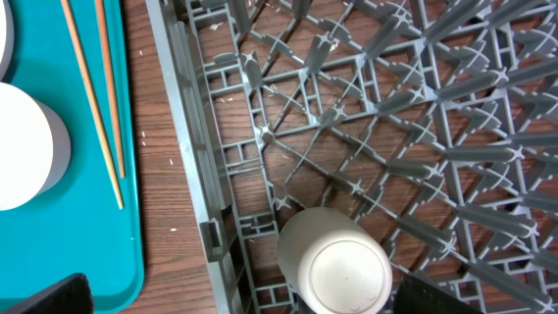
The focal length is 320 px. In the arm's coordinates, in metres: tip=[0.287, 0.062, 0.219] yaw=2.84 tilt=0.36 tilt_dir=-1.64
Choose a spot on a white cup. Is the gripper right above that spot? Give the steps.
White cup: pixel (334, 264)
Going straight down, the gripper lands at: (261, 194)
Gap right in the picture ≈ 0.046 m
Gap up in the picture ≈ -0.022 m
Picture right, in the arm's axes = (cos(yaw), sin(yaw)) = (cos(2.84), sin(2.84)) = (-0.955, 0.297)
Picture up, in the arm's axes = (-sin(yaw), cos(yaw)) = (-0.297, -0.955)
Move = gap right × picture right + gap up × picture up = 0.046 × (-0.955, 0.297) + (-0.022) × (-0.297, -0.955) = (-0.037, 0.035) m
Goal = tip + move = (0.287, 0.062) + (-0.037, 0.035) = (0.250, 0.097) m
Distance to move = √((-0.037)² + 0.035²) = 0.051 m
Lined up (within 0.02 m)? 0.051 ≥ 0.02, so no
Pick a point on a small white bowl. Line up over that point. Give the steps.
Small white bowl: pixel (3, 138)
Going straight down, the gripper lands at: (261, 194)
Gap right in the picture ≈ -0.267 m
Gap up in the picture ≈ 0.052 m
Picture right, in the arm's axes = (cos(yaw), sin(yaw)) = (cos(2.84), sin(2.84)) = (-0.955, 0.297)
Picture up, in the arm's axes = (-sin(yaw), cos(yaw)) = (-0.297, -0.955)
Move = gap right × picture right + gap up × picture up = -0.267 × (-0.955, 0.297) + 0.052 × (-0.297, -0.955) = (0.240, -0.129) m
Goal = tip + move = (0.287, 0.062) + (0.240, -0.129) = (0.527, -0.067) m
Distance to move = √(0.240² + (-0.129)²) = 0.272 m
Lined up before moving (within 0.02 m)? 0.272 ≥ 0.02, so no
